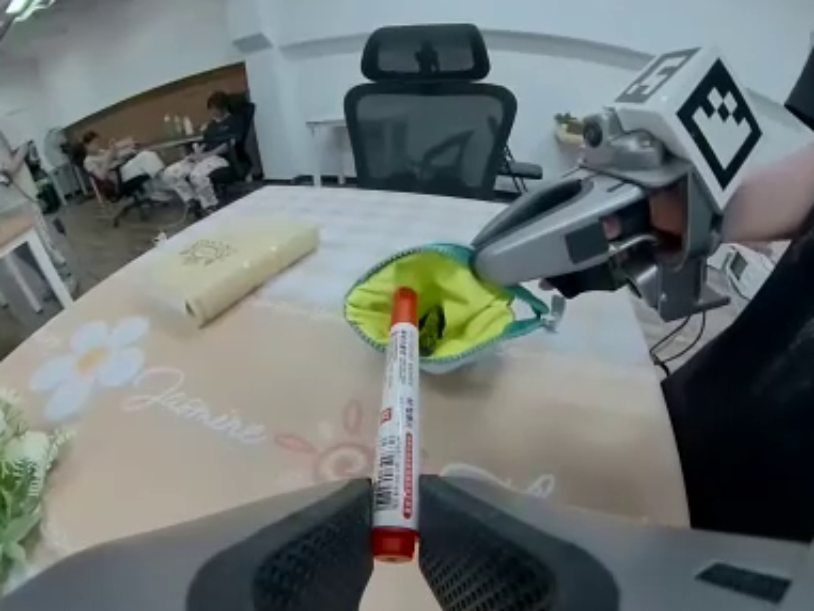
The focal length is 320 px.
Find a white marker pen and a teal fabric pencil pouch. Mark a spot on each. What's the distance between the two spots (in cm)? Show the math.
White marker pen: pixel (398, 411), depth: about 13.1 cm
Teal fabric pencil pouch: pixel (443, 306), depth: about 19.4 cm
Gap across the image: about 5.5 cm
Depth gap = 19.4 - 13.1 = 6.3 cm
Distance = sqrt(gap across the image^2 + depth gap^2) = sqrt(5.5^2 + 6.3^2) = 8.4 cm
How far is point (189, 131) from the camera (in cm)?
303.0
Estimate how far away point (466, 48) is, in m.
0.719
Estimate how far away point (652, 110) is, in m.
0.126
